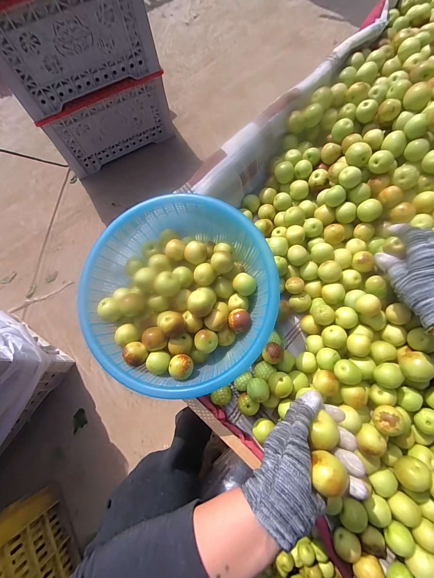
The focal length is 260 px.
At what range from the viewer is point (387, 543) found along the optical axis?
0.323 m

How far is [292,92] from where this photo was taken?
1.500 ft

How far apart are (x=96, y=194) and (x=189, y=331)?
780 millimetres

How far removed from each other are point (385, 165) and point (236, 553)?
503 mm

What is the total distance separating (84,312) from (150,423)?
477 mm

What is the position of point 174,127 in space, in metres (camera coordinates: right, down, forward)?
(-0.161, -0.608, 0.977)

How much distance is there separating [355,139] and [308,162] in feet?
0.255

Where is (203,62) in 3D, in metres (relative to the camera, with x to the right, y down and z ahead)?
(-0.059, -0.967, 1.105)

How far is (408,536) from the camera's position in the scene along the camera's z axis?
322 millimetres

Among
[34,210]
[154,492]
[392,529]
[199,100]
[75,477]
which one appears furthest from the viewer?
[199,100]

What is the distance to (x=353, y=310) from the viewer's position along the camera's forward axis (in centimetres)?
38.2

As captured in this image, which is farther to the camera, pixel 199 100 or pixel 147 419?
pixel 199 100

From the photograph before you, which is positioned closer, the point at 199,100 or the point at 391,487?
the point at 391,487

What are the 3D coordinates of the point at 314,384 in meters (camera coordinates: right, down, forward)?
(0.138, 0.135, 0.367)

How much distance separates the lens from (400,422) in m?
0.316

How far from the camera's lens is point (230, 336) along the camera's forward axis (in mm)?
386

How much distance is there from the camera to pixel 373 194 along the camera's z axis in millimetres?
419

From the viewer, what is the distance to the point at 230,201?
1.549 ft

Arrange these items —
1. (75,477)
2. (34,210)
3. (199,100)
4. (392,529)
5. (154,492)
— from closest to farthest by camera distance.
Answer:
(154,492) < (392,529) < (75,477) < (34,210) < (199,100)

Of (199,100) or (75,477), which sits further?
(199,100)

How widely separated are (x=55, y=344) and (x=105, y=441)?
312 millimetres

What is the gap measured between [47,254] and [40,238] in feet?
0.200

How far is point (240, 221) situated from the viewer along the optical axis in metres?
0.367
